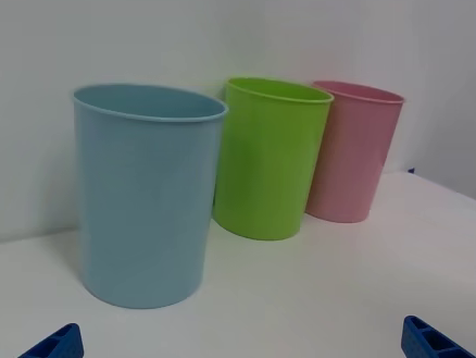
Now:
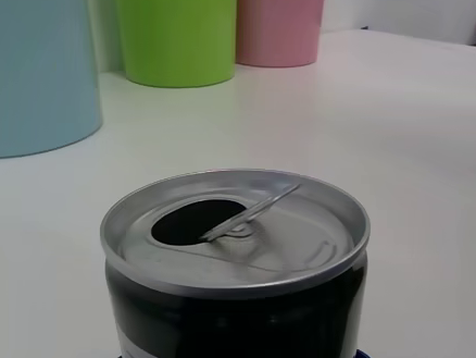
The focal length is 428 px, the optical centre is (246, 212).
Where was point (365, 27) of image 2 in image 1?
[412, 170]
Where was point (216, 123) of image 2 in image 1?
[290, 291]
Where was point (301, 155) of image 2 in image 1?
[355, 339]
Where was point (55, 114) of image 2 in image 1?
[181, 283]
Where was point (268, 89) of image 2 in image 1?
[330, 251]
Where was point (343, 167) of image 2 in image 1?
out of view
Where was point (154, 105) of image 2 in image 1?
[241, 259]
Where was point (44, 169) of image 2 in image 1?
[170, 327]
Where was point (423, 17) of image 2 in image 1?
[465, 160]
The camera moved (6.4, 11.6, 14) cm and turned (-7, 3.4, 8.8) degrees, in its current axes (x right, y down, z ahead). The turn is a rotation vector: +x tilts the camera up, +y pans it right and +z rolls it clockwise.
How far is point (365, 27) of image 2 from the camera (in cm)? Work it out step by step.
Same point in image 1: (412, 170)
Lens distortion: small
Without the rotation = (412, 170) rotated by (7, -3.4, -8.8) degrees = (375, 95)
Disparity in y = 95 - 27 = 68 px
Pixels from centre = 95 - 212 = -117 px
Depth = (focal length · move down - pixels from centre · move ahead) / disparity = (428 · 11.6 - (-117) · 14) / 68 = (4964.8 - (-1638)) / 68 = 6602.8 / 68 = 97.1 cm
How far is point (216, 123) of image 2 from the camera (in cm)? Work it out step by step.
Same point in image 1: (290, 291)
Lens distortion: small
Without the rotation = (290, 291) rotated by (7, -3.4, -8.8) degrees = (271, 232)
Disparity in y = 232 - 123 = 109 px
Pixels from centre = 232 - 212 = 20 px
Depth = (focal length · move down - pixels from centre · move ahead) / disparity = (428 · 11.6 - 20 · 14) / 109 = (4964.8 - 280) / 109 = 4684.8 / 109 = 43.0 cm
